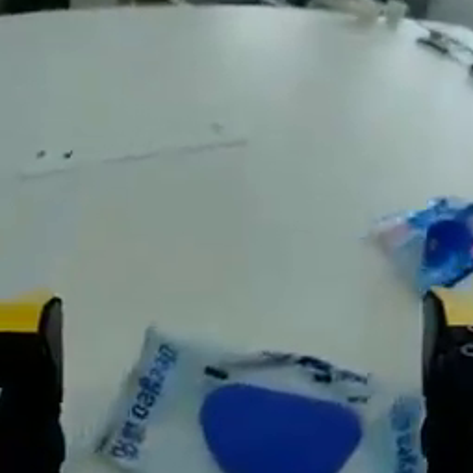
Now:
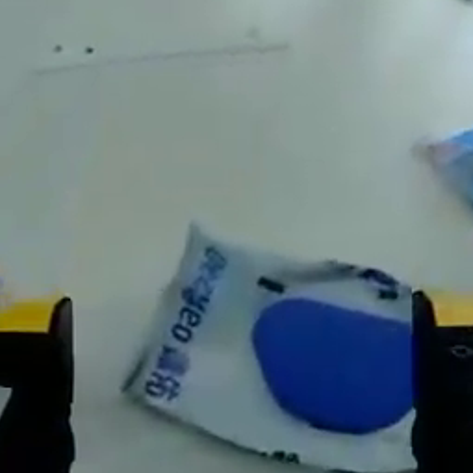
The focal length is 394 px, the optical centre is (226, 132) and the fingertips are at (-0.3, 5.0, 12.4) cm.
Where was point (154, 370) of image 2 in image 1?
[119, 438]
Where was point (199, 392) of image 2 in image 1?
[154, 457]
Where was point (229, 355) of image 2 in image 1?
[179, 429]
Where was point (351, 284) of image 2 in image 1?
[288, 370]
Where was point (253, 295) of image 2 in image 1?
[199, 382]
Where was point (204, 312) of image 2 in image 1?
[158, 395]
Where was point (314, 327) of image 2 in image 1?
[253, 407]
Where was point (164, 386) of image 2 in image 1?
[126, 450]
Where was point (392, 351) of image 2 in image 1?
[324, 425]
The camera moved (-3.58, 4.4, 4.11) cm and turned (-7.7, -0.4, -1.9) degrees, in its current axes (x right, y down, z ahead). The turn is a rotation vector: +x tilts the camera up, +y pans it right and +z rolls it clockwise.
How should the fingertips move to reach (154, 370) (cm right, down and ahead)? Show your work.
Same point in image 1: (119, 438)
Lens distortion: too large to triangulate
Estimated depth ≈ 15.9 cm
Right of the camera ≈ -3.4 cm
Down from the camera ≈ 11.2 cm
Offset = (right, down, depth) − fingertips = (-3.4, 11.2, 15.9) − (-0.3, 5.0, 12.4) = (-3.1, 6.2, 3.5) cm
Between the fingers? no
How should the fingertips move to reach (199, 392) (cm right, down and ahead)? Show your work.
Same point in image 1: (154, 457)
Lens distortion: too large to triangulate
Estimated depth ≈ 16.1 cm
Right of the camera ≈ -1.3 cm
Down from the camera ≈ 12.6 cm
Offset = (right, down, depth) − fingertips = (-1.3, 12.6, 16.1) − (-0.3, 5.0, 12.4) = (-1.0, 7.6, 3.7) cm
Between the fingers? no
